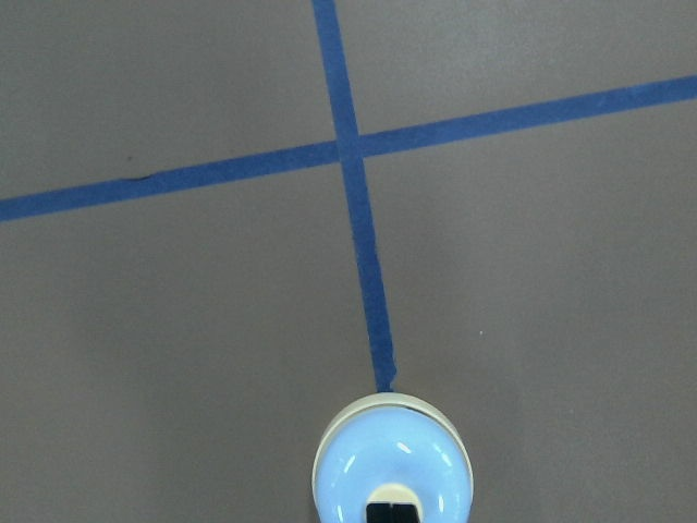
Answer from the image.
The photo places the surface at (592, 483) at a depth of 20.9 centimeters.
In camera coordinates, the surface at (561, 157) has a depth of 21.7 centimeters.
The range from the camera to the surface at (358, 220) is 22.1 centimeters.
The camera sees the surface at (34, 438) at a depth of 22.6 centimeters.
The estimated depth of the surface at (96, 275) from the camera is 22.8 centimeters.
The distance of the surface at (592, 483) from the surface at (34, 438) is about 24.5 centimeters.
